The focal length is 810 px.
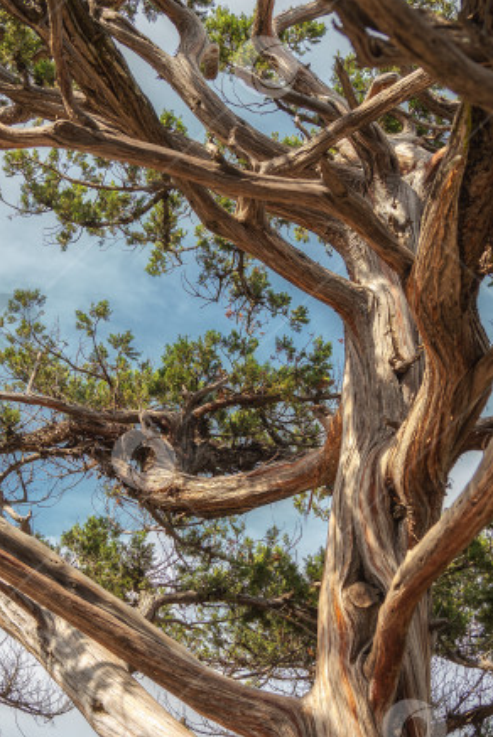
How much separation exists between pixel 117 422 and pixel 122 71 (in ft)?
7.66

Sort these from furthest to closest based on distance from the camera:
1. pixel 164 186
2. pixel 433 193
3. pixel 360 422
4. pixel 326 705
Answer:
pixel 164 186 > pixel 360 422 > pixel 326 705 > pixel 433 193

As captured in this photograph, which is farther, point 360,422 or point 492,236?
point 360,422

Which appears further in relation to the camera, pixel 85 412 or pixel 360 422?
pixel 85 412

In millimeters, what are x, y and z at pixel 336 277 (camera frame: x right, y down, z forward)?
(481, -487, 4309)

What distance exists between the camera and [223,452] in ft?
18.8

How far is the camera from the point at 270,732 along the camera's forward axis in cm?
316

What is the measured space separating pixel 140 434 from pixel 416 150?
109 inches

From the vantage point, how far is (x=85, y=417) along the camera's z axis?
529 centimetres

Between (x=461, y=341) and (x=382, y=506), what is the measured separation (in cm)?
111

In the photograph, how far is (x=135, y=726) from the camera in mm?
3329

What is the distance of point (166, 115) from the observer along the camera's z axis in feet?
18.8

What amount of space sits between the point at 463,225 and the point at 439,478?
46.9 inches

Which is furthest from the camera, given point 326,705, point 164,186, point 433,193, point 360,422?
point 164,186

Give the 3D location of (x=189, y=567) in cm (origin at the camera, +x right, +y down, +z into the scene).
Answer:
(-40, 141, 573)

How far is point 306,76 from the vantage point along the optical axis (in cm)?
562

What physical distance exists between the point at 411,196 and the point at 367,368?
4.36 ft

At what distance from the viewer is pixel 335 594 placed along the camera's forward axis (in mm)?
3438

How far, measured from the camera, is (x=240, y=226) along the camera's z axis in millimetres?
3956

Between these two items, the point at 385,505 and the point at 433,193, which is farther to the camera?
the point at 385,505

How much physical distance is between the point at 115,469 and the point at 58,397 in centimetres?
88

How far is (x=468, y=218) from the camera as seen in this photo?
2.38 metres

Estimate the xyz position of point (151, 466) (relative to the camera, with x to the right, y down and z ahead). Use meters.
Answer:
(-0.59, 0.60, 4.98)
